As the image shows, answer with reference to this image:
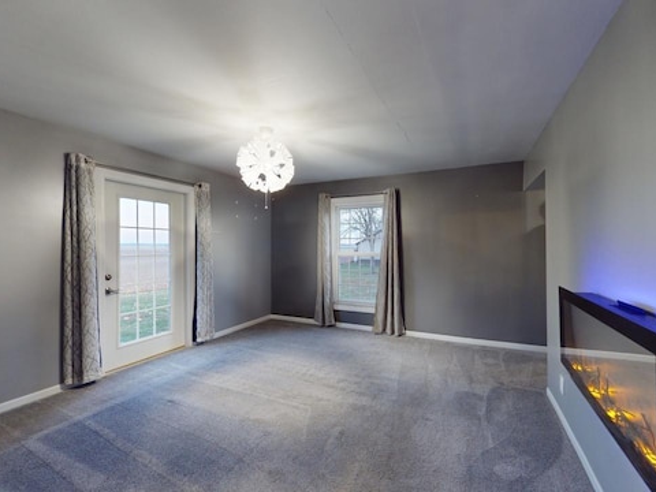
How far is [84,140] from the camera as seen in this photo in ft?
9.89

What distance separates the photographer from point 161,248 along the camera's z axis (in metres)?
3.76

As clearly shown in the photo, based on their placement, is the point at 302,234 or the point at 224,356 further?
the point at 302,234

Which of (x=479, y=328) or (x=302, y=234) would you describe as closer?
(x=479, y=328)

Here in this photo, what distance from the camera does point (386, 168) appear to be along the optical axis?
3988mm

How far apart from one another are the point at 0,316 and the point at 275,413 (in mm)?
2266

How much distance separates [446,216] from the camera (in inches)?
154

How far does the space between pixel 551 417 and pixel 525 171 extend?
263 cm

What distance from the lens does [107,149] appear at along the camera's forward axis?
3.17 metres

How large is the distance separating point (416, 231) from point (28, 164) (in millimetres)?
4042

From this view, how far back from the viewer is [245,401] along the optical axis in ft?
8.39

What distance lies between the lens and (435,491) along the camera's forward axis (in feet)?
4.96

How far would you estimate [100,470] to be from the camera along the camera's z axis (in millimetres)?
1865

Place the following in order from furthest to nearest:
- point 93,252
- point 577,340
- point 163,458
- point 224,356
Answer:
point 224,356 → point 93,252 → point 163,458 → point 577,340

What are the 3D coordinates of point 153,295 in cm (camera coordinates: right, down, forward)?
(-199, 58, 368)

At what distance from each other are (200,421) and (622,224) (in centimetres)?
286

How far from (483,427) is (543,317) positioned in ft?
6.64

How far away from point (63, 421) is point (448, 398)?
298 cm

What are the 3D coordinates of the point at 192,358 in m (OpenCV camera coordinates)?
(-1.51, 1.29, 3.55)

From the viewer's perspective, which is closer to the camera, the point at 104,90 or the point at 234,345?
the point at 104,90

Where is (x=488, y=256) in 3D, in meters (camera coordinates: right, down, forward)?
(2.14, 0.13, 3.62)

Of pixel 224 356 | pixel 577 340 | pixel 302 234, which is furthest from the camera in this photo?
pixel 302 234

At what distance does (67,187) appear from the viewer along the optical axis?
2.89m
